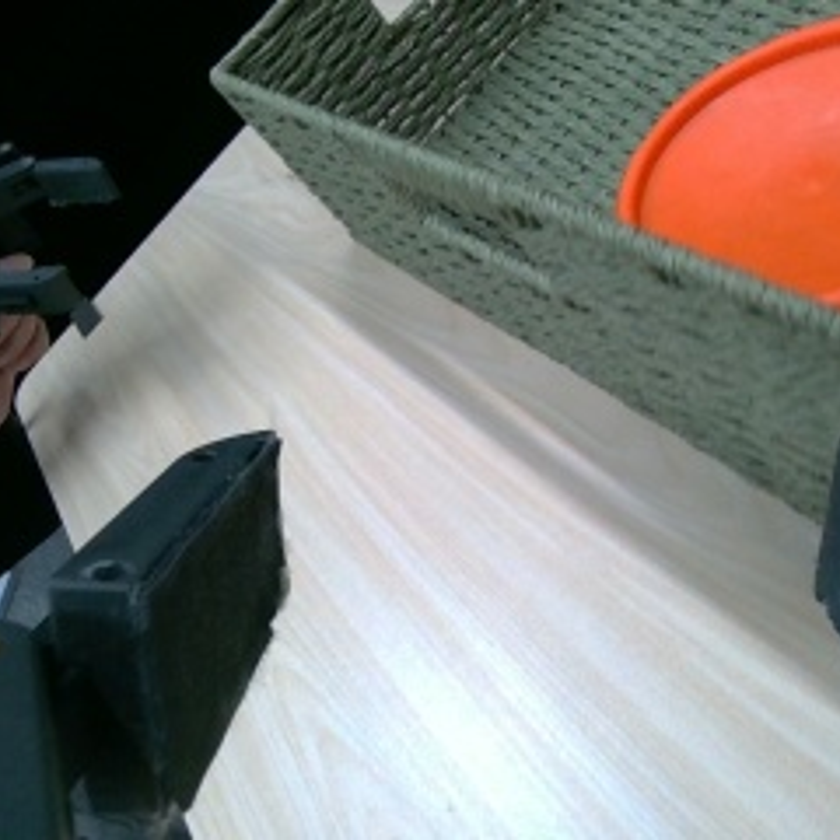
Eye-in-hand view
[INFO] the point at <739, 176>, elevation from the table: 1.7 centimeters
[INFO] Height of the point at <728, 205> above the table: 1.7 centimeters
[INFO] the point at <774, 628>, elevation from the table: 0.0 centimeters
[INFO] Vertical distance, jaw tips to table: 15.6 centimeters
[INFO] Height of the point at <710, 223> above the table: 1.7 centimeters
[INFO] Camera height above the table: 24.5 centimeters
